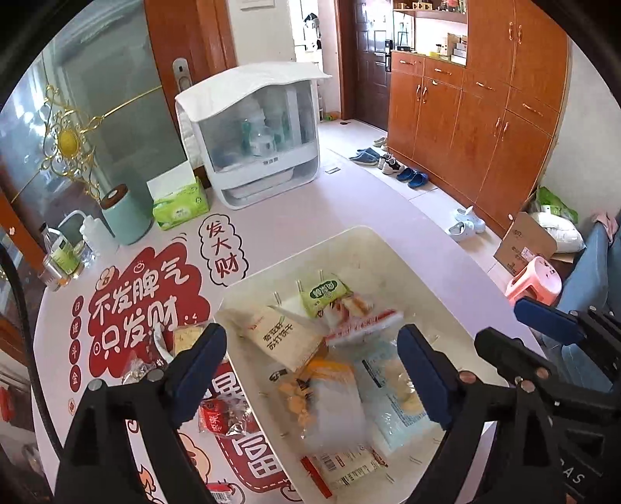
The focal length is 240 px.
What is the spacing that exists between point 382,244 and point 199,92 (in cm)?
40.4

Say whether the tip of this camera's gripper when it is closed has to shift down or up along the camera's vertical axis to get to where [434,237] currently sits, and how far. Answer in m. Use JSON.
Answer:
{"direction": "up", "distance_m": 0.084}

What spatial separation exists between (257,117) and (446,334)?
489mm

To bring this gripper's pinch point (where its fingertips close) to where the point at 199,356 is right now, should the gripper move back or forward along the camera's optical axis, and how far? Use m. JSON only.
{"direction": "back", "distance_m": 0.045}

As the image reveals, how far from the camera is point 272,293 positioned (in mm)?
335

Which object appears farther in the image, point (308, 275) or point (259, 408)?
point (308, 275)

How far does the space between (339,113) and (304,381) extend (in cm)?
336.3

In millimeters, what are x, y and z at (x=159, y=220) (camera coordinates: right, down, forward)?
(-352, -100, 477)

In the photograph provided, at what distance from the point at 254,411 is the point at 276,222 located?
1.211ft

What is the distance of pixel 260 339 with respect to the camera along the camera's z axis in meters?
0.300

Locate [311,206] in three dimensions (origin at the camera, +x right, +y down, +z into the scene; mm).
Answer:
(6, -122, 508)

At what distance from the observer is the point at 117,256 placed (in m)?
0.477

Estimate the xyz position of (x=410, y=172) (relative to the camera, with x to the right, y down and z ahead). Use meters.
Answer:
(0.856, -0.761, 1.785)

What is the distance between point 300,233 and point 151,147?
1.535 feet

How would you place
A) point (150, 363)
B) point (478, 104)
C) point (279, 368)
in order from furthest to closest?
point (478, 104)
point (150, 363)
point (279, 368)

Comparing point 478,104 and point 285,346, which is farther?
point 478,104

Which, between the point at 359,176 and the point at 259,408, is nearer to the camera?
the point at 259,408

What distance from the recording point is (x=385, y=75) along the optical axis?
1.952m

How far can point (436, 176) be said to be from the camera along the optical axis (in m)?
1.661

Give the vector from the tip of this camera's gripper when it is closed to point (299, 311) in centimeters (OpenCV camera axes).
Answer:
(-1.4, 3.9, 22.3)

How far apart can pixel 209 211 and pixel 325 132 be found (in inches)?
96.88

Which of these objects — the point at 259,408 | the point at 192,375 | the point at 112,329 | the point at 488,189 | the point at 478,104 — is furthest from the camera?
the point at 488,189

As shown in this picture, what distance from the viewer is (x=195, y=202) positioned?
0.495 meters

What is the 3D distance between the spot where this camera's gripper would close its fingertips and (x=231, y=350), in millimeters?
163

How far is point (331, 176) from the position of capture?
1.886ft

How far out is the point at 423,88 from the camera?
1277 millimetres

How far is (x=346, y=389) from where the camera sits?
22.4 cm
